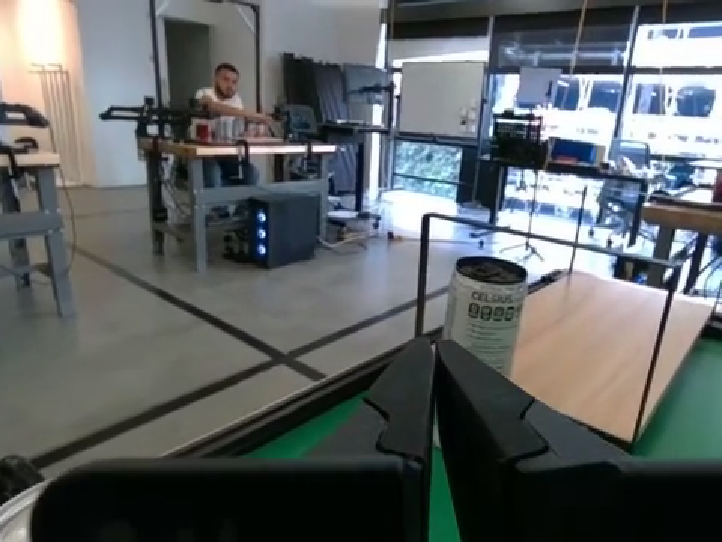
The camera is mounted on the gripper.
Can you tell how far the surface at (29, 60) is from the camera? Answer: About 4.42 metres.
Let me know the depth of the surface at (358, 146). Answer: About 4.72 metres.
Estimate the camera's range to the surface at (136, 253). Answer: About 3.72 metres.
